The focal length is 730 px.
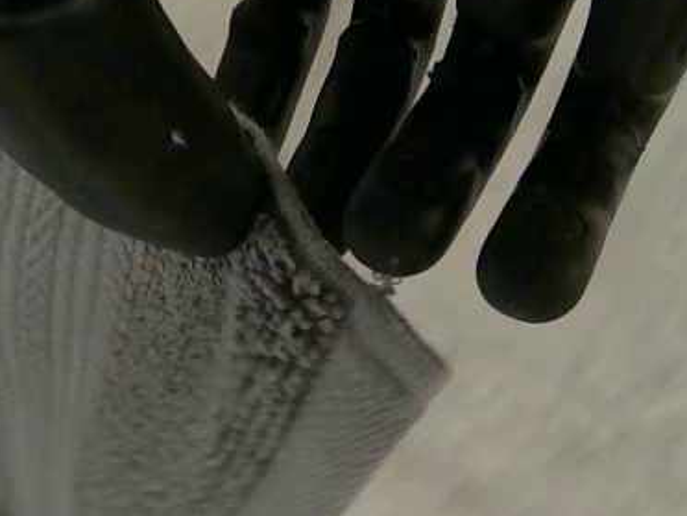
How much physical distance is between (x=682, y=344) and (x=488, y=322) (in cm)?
16.4

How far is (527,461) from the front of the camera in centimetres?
64.7

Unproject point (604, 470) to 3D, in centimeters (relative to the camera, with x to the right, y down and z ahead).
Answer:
(22.9, 18.7, 63.6)

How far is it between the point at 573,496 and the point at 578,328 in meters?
0.149

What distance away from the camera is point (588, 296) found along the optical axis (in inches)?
25.56

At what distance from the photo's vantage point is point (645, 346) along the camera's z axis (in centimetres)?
63.9

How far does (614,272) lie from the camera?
0.648 metres

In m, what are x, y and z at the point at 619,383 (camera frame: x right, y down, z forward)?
(0.240, 0.110, 0.640)

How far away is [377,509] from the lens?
0.665 meters

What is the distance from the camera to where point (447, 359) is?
66.4 cm

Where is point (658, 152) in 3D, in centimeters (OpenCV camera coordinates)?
(27.0, -8.9, 64.9)

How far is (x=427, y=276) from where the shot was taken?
672mm

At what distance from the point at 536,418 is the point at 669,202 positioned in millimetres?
218

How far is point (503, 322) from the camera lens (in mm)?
658

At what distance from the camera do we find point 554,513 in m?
0.640
